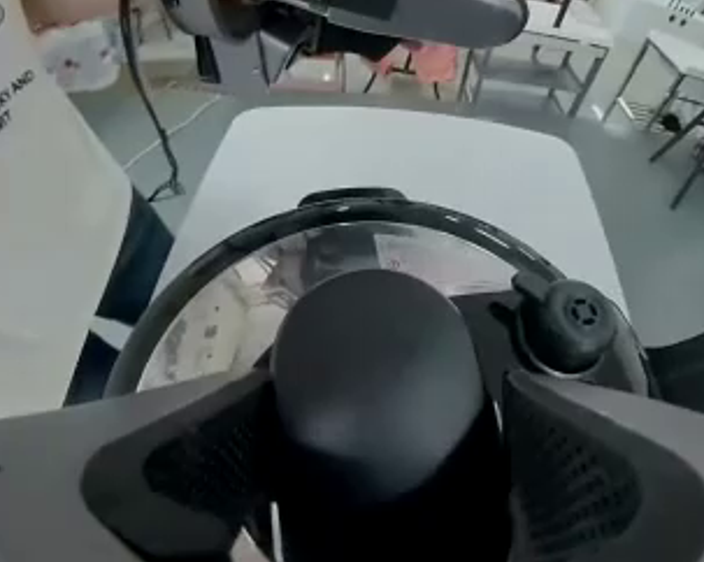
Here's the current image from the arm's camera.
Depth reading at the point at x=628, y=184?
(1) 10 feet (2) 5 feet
(2)
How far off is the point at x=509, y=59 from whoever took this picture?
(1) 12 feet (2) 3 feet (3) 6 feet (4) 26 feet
(3)
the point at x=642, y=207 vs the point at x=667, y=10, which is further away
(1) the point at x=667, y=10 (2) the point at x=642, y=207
(1)
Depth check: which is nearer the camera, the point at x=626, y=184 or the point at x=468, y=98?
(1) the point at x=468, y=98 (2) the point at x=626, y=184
(2)
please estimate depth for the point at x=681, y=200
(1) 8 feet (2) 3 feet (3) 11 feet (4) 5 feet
(4)
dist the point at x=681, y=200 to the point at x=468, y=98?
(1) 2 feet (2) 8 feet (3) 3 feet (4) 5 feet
(4)
